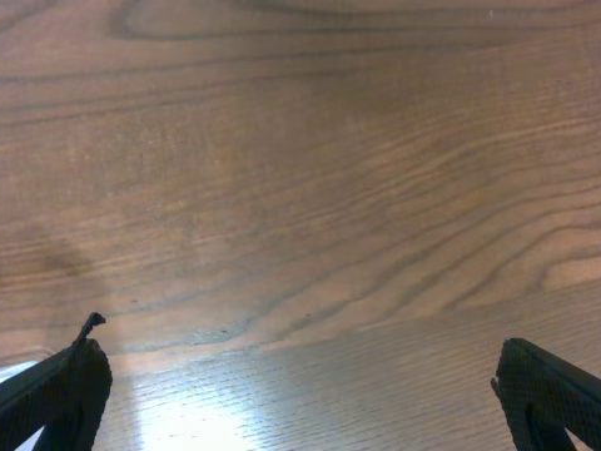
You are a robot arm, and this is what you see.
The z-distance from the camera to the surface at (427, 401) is 30.2cm.
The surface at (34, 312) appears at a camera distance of 29.2cm.
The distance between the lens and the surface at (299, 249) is 30.3cm.
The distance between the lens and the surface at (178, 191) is 30.1cm.
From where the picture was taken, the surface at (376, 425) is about 29.9cm away.
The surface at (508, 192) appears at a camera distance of 31.4cm.
